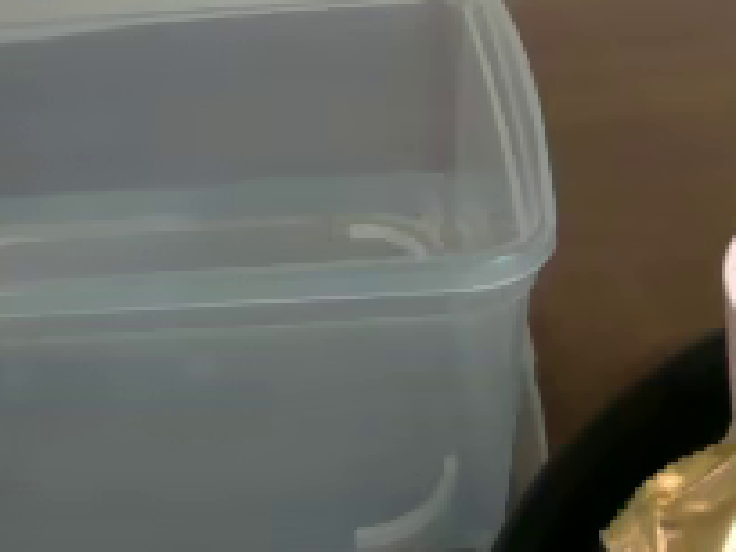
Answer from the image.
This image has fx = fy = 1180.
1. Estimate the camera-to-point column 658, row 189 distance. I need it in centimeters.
45.5 cm, roughly.
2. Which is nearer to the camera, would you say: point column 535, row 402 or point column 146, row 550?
Closer: point column 146, row 550
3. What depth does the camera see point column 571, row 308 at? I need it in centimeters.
The camera is 40.0 cm from point column 571, row 308.
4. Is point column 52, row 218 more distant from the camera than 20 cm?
yep
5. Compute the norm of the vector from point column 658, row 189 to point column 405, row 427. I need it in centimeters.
Around 21.4 cm, point to point.
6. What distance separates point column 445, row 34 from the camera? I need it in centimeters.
Looks like 39.1 cm.
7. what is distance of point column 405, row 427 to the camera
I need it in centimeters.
About 27.9 cm from the camera.
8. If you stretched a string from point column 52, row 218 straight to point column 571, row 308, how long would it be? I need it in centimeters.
Somewhere around 20.1 cm.
